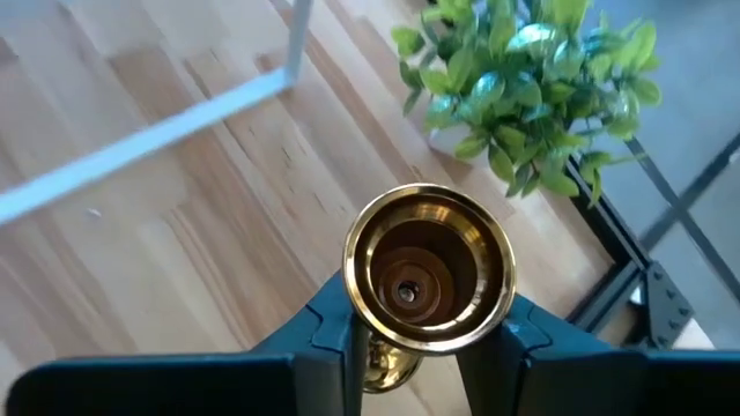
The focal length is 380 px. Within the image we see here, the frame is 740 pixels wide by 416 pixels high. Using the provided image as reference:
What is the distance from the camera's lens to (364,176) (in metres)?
0.305

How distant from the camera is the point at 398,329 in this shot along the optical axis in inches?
2.77

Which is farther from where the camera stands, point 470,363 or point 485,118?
point 485,118

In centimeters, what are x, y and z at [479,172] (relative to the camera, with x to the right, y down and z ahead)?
(9.3, -3.1, 34.0)

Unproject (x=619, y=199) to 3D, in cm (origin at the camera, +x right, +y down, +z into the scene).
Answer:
(100.0, -3.0, 153.2)

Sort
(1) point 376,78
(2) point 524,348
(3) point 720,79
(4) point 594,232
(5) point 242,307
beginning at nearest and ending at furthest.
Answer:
(2) point 524,348 < (5) point 242,307 < (1) point 376,78 < (4) point 594,232 < (3) point 720,79

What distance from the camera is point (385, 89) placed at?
0.330 meters

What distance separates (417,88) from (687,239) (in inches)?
74.75

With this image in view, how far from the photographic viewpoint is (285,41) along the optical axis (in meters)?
0.311

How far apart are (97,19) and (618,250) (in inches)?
18.66

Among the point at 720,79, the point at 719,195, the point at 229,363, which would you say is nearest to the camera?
the point at 229,363

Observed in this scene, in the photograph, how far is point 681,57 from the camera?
74.53 inches

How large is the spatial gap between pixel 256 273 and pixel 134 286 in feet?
0.246

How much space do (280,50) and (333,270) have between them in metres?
0.186

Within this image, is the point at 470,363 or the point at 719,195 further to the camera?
the point at 719,195

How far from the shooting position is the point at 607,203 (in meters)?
0.349

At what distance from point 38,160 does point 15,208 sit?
0.110 ft

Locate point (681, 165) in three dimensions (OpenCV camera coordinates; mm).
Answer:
(1405, -188, 1706)

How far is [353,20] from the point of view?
1.104 ft

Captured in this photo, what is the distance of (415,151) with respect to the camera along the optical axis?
32.5 centimetres

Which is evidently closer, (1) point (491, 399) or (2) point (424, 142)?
(1) point (491, 399)

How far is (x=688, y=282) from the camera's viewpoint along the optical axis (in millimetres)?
1539

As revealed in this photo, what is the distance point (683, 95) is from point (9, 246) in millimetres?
2437
